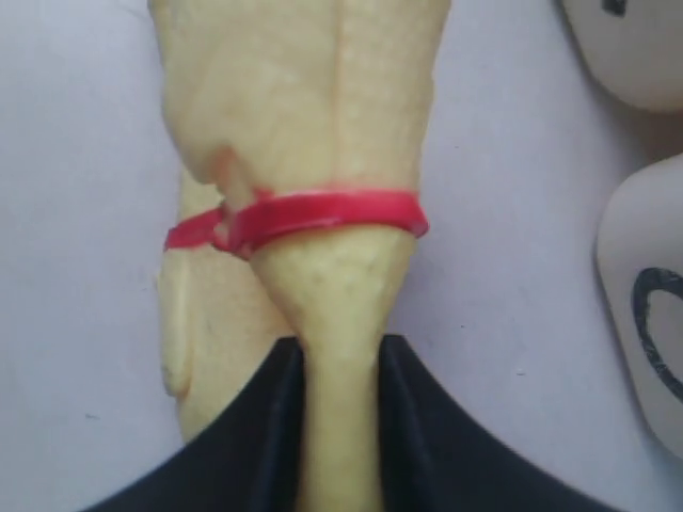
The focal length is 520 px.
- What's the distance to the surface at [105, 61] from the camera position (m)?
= 0.237
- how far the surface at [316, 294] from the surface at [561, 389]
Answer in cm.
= 22.0
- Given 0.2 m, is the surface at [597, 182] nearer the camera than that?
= no
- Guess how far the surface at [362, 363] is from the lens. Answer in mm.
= 97
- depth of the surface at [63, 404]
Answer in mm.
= 225
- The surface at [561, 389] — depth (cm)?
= 27.0
